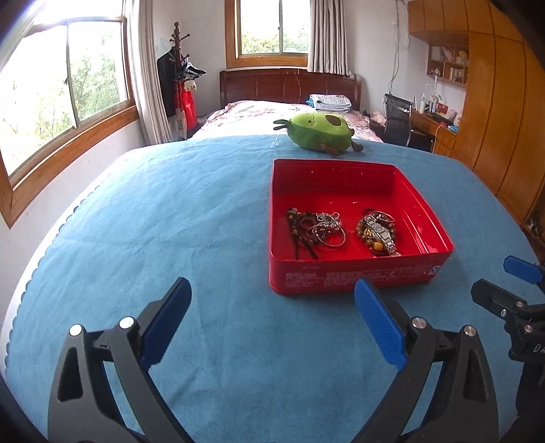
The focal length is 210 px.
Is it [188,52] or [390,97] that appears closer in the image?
[390,97]

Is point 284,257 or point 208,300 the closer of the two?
point 208,300

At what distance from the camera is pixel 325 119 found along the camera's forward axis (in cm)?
50.7

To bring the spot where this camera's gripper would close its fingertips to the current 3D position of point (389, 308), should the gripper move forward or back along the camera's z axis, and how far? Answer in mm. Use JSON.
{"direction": "back", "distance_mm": 52}

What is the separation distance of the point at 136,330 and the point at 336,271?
195mm

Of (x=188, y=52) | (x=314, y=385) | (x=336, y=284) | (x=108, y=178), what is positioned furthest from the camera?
(x=188, y=52)

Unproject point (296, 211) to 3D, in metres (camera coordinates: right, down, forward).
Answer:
(0.040, -0.021, 0.356)

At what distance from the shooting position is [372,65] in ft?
6.48

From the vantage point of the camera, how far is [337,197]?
1.292 feet

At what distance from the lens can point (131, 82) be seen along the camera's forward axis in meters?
1.24

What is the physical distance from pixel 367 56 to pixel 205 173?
2909 mm

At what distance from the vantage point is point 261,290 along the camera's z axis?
25.2 centimetres

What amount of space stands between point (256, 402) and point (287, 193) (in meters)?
0.35

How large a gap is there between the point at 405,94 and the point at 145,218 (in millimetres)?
3329

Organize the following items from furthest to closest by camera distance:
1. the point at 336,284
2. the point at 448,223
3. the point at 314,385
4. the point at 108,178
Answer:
the point at 108,178, the point at 448,223, the point at 336,284, the point at 314,385

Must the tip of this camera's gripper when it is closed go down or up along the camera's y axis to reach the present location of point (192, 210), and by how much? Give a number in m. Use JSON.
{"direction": "up", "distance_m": 0.060}

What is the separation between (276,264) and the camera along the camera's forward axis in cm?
21.0

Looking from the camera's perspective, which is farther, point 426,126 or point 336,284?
point 426,126

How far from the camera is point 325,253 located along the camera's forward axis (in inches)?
11.60

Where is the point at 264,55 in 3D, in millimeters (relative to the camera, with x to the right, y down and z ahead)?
(-113, -2159, 2046)

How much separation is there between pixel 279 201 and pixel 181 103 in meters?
2.16

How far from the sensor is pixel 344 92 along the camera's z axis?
2.21m

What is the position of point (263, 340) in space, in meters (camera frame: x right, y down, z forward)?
(-0.011, 0.127, 0.203)

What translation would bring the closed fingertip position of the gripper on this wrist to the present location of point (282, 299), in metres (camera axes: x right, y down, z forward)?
(0.011, 0.056, 0.112)

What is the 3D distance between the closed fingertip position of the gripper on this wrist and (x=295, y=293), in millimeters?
126

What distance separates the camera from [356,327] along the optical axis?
0.687ft

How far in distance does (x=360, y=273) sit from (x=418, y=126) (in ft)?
9.06
